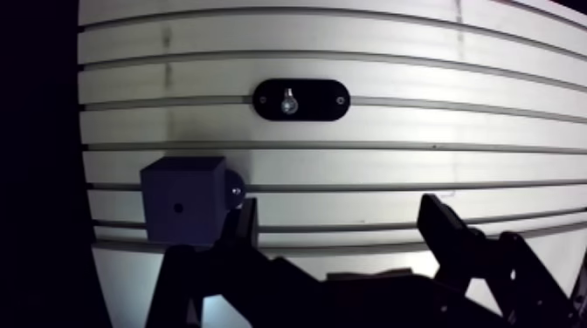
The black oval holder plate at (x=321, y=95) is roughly 4.4 cm across.
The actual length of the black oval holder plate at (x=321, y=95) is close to 10.4 cm.
